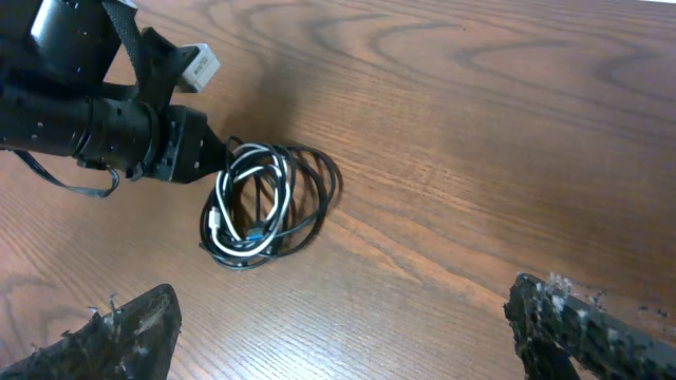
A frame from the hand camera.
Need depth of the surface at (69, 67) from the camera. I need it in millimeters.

About 217 millimeters.

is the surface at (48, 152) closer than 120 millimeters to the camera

No

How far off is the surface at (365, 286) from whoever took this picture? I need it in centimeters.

Looks like 31.8 centimeters.

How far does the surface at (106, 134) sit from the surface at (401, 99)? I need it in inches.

Around 11.0 inches.

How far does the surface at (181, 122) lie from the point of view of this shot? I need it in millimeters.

About 283 millimeters.

